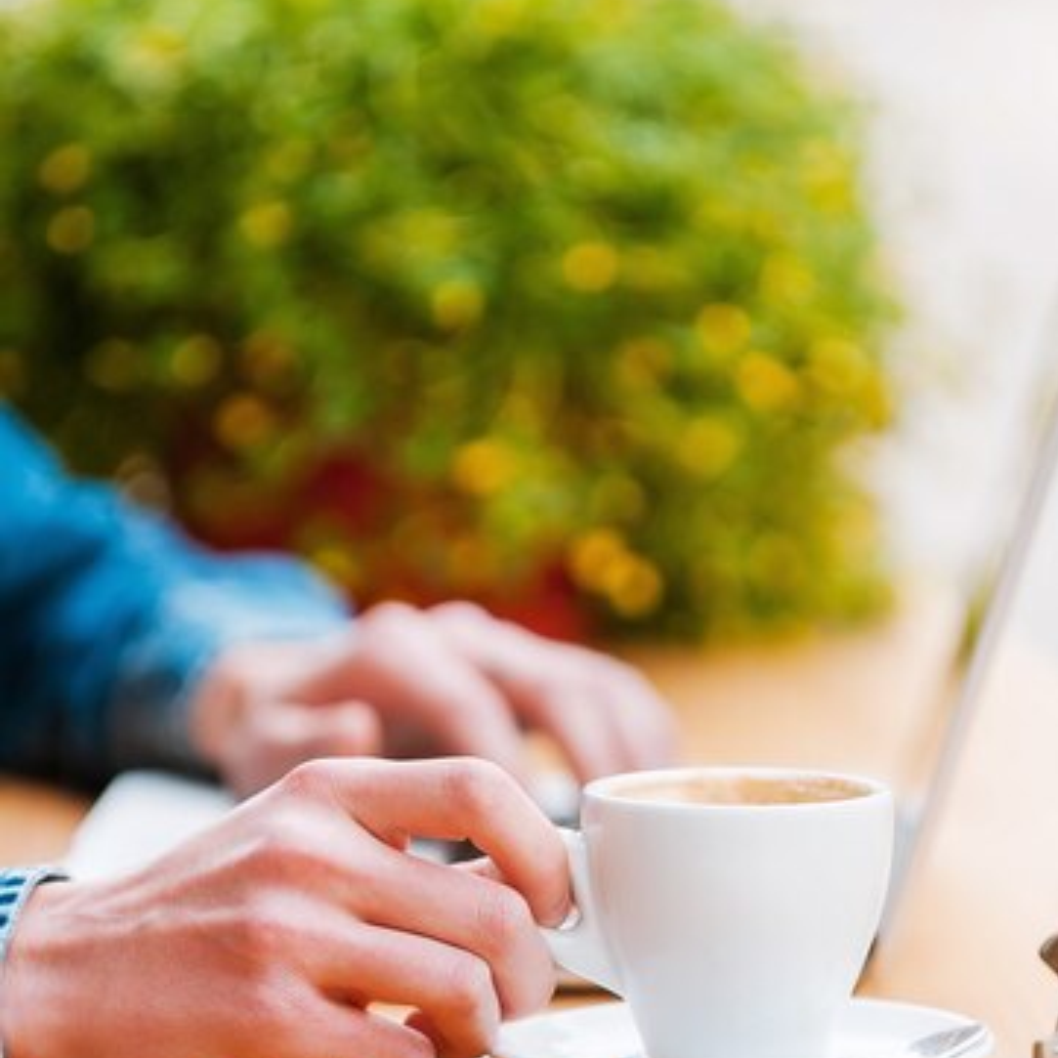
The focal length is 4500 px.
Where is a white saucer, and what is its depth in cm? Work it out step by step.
Position in the image: (616, 1038)
Edges: (493, 1056), (992, 1038)
Size in the image = sqrt((992 - 493)^2 + (1056 - 1038)^2) = 499 px
Physical size: about 13.5 cm
Distance = focal length * physical size / size in the image = 4500 * 13.5 / 499 = 121.7 cm
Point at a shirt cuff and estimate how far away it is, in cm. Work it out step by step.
Position in the image: (197, 649)
Edges: (109, 740), (303, 570)
Size in the image = sqrt((303 - 109)^2 + (740 - 570)^2) = 258 px
Physical size: about 10.7 cm
Distance = focal length * physical size / size in the image = 4500 * 10.7 / 258 = 186.6 cm
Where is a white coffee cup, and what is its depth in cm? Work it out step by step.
Position in the image: (728, 904)
Edges: (552, 948), (889, 866)
Size in the image = sqrt((889 - 552)^2 + (948 - 866)^2) = 347 px
Physical size: about 9.0 cm
Distance = focal length * physical size / size in the image = 4500 * 9.0 / 347 = 116.7 cm
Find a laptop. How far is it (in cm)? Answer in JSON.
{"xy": [986, 596], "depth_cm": 142.8}
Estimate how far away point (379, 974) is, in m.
1.158
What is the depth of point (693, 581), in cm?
224.6
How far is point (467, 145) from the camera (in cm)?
210.2
